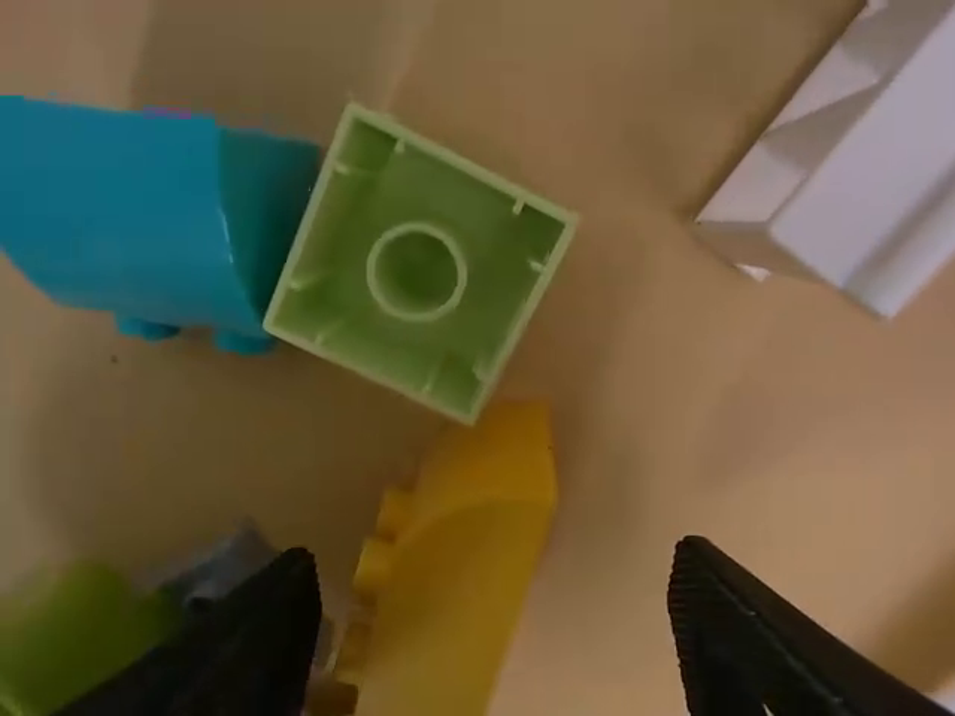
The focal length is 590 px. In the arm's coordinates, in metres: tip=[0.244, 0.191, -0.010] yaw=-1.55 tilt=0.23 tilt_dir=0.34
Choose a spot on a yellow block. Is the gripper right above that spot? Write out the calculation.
Yellow block: at (478, 573)
Going straight down, the gripper lands at: (493, 574)
Error right in the image ≈ -0.001 m
Error up in the image ≈ 0.009 m
Image right, in the arm's axes = (cos(yaw), sin(yaw)) = (cos(-1.55), sin(-1.55)) = (0.021, -1.000)
Image up, in the arm's axes = (-sin(yaw), cos(yaw)) = (1.000, 0.021)
Move = error right × image right + error up × image up = -0.001 × (0.021, -1.000) + 0.009 × (1.000, 0.021) = (0.009, 0.001) m
New position = tip + move = (0.244, 0.191) + (0.009, 0.001) = (0.253, 0.192) m
Distance to move = √(0.009² + 0.001²) = 0.009 m
Lined up (within 0.02 m)? 0.009 < 0.02, so yes
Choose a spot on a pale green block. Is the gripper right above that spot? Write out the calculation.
Pale green block: at (493, 275)
Going straight down, the gripper lands at: (493, 574)
Error right in the image ≈ 0.001 m
Error up in the image ≈ 0.049 m
Image right, in the arm's axes = (cos(yaw), sin(yaw)) = (cos(-1.55), sin(-1.55)) = (0.021, -1.000)
Image up, in the arm's axes = (-sin(yaw), cos(yaw)) = (1.000, 0.021)
Move = error right × image right + error up × image up = 0.001 × (0.021, -1.000) + 0.049 × (1.000, 0.021) = (0.049, 0.000) m
New position = tip + move = (0.244, 0.191) + (0.049, 0.000) = (0.293, 0.191) m
Distance to move = √(0.049² + 0.000²) = 0.049 m
Lined up (within 0.02 m)? 0.049 ≥ 0.02, so no
